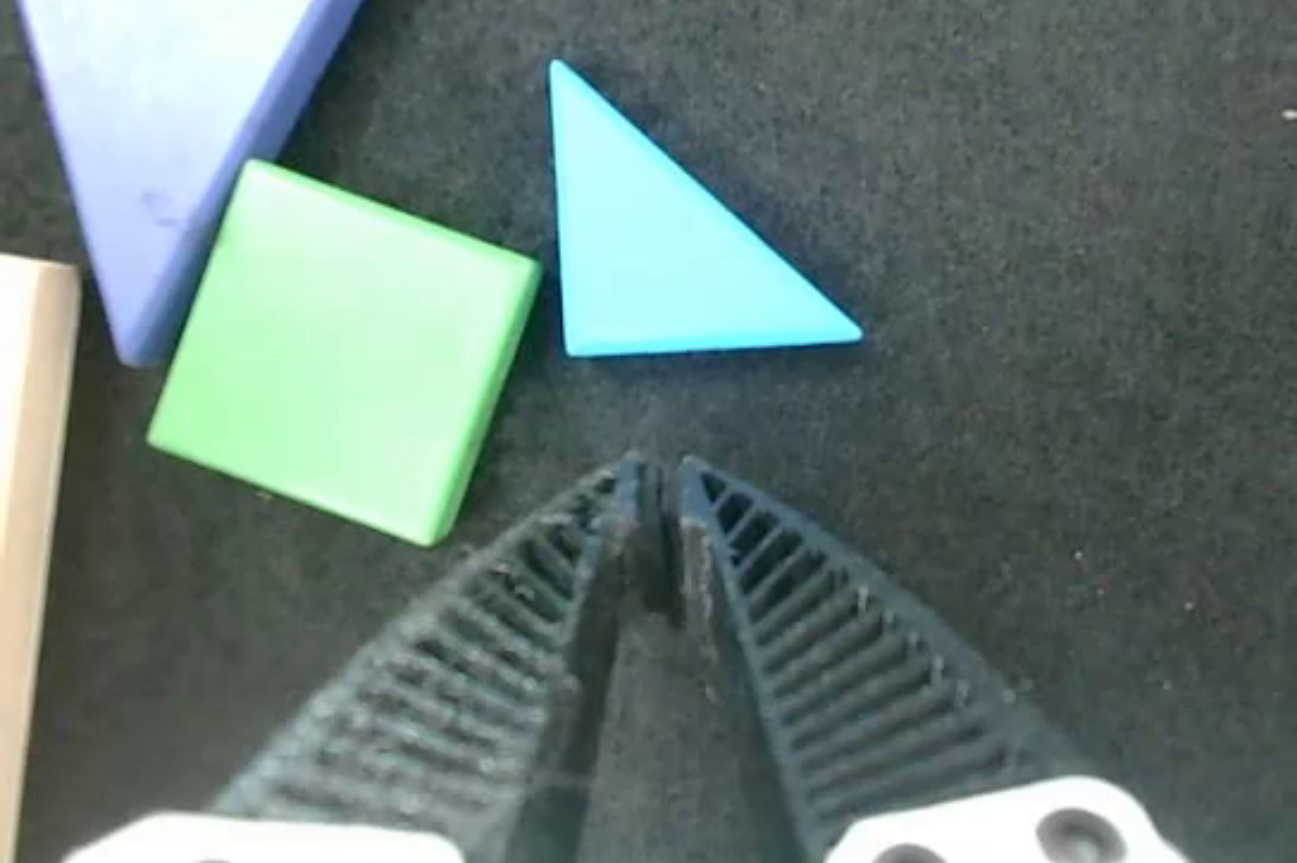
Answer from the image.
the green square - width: 3.8 cm
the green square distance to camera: 13.1 cm
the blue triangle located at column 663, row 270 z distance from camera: 12.8 cm
